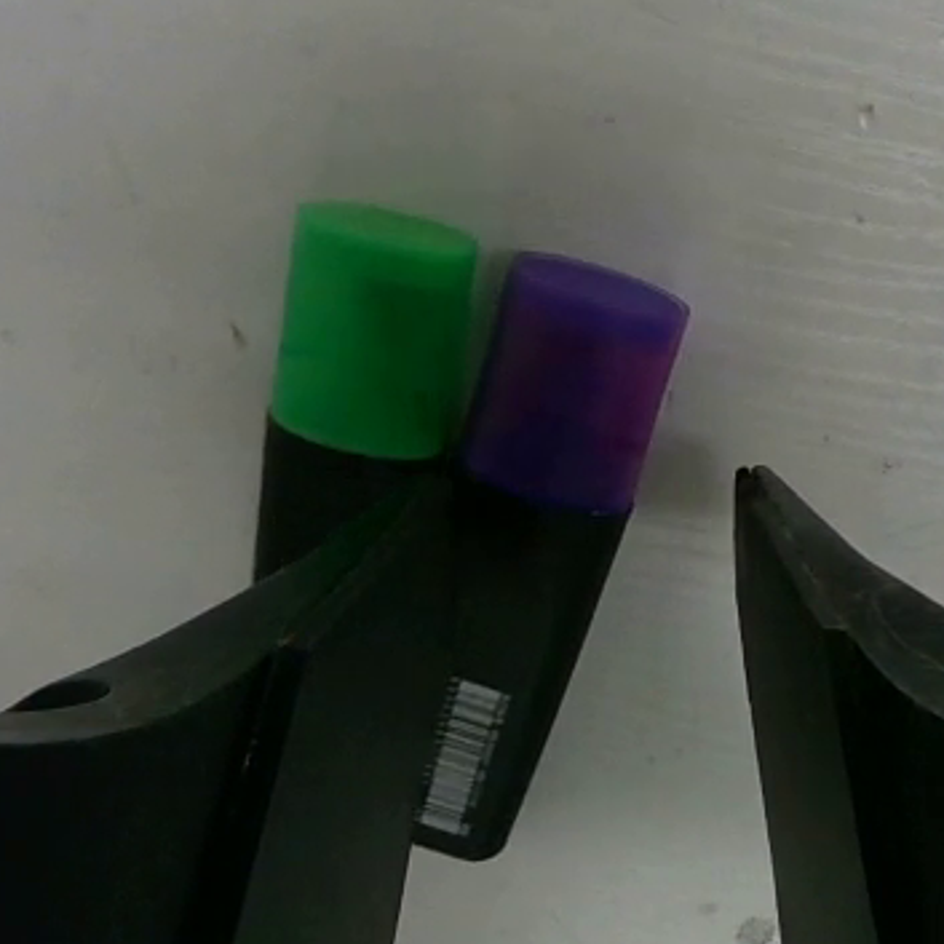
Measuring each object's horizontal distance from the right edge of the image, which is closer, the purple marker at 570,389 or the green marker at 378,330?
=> The purple marker.
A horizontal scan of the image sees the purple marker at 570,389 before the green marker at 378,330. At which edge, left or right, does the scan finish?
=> Left.
